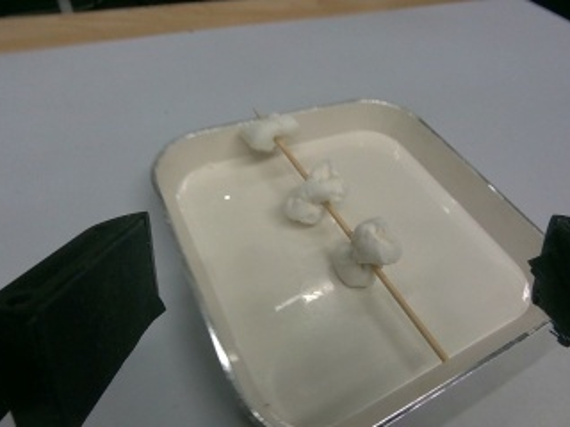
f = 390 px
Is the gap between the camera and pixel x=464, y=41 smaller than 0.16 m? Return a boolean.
False
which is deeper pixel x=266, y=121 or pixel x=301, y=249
pixel x=266, y=121
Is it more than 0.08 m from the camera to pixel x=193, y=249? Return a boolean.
True
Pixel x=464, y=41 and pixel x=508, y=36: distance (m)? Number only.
0.060
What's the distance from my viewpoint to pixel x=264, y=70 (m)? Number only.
0.271
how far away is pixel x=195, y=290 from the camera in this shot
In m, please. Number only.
0.136
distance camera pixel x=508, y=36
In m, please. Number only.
0.359
